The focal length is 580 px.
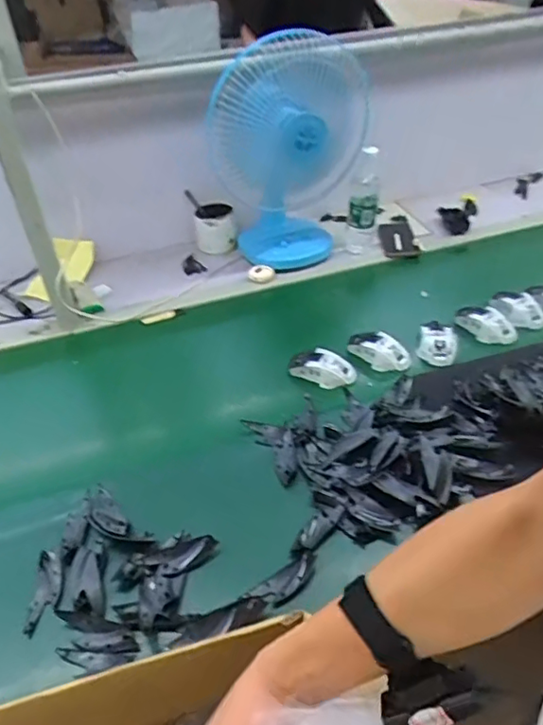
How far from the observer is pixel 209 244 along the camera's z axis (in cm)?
133.4

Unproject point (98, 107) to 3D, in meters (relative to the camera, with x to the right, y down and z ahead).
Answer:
(-0.361, -0.534, 1.204)

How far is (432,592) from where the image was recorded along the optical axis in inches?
15.37

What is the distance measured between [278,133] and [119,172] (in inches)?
18.04

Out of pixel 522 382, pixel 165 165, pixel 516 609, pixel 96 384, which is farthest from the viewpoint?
pixel 165 165

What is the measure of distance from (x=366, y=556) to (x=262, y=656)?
314mm

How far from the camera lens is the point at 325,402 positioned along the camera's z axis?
916 millimetres

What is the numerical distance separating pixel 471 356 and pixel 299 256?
471 mm

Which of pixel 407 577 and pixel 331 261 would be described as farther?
pixel 331 261

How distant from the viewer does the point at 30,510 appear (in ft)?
2.611

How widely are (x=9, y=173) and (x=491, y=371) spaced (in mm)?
843

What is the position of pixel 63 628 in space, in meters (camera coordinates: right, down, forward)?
(-0.238, 0.305, 0.659)

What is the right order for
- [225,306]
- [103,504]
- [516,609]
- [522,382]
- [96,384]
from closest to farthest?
[516,609] < [103,504] < [522,382] < [96,384] < [225,306]

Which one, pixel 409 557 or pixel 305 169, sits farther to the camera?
pixel 305 169

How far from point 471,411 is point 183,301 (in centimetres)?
63.0

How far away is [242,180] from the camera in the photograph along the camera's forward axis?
1.183 m

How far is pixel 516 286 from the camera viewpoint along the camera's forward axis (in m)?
1.525

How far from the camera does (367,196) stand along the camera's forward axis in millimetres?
1288

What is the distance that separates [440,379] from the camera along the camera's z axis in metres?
0.940

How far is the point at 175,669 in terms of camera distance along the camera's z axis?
542 mm

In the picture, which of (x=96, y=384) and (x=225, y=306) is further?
(x=225, y=306)

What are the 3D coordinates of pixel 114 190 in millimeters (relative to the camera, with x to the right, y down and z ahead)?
(-374, -410, 1372)

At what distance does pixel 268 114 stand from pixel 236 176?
0.576 ft
